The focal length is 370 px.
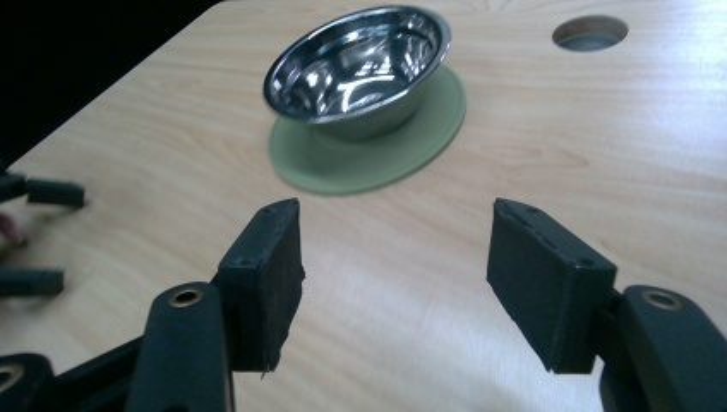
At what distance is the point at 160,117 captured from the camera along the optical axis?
0.408 meters

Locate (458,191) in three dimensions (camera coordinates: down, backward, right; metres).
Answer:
(-0.009, -0.226, 0.058)

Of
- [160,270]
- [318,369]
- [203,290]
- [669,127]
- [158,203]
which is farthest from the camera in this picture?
[158,203]

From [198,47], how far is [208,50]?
0.097 feet

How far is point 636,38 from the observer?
26.2 cm

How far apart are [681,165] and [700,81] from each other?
0.071 metres

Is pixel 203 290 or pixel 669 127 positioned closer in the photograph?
pixel 203 290

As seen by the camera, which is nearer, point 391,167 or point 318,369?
point 318,369

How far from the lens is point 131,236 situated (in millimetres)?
296

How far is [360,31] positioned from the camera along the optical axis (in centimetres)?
31.3

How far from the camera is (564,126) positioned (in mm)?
233

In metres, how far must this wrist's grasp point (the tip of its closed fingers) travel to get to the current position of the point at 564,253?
0.050

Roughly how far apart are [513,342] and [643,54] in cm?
22.1

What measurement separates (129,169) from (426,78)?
11.71 inches

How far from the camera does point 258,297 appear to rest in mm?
71

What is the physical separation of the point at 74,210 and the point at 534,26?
0.439 meters

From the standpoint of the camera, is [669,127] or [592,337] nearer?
[592,337]

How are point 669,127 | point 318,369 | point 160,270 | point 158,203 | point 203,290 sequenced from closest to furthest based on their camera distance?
1. point 203,290
2. point 318,369
3. point 669,127
4. point 160,270
5. point 158,203

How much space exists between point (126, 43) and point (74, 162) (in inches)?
13.46

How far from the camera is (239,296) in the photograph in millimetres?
72

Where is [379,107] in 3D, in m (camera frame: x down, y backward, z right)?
(-0.063, -0.239, 0.011)

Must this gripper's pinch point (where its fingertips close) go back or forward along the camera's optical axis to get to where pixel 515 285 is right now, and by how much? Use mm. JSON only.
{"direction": "back", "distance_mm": 24}

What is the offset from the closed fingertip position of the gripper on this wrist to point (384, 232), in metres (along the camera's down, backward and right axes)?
(0.010, -0.112, 0.004)

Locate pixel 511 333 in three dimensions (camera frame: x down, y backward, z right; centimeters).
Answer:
(5.8, -16.9, 6.8)

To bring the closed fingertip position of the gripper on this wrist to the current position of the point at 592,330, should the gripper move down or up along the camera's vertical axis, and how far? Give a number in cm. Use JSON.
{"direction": "down", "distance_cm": 1.8}

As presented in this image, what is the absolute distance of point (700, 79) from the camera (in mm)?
224

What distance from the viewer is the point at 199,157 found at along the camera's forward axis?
33.6 cm
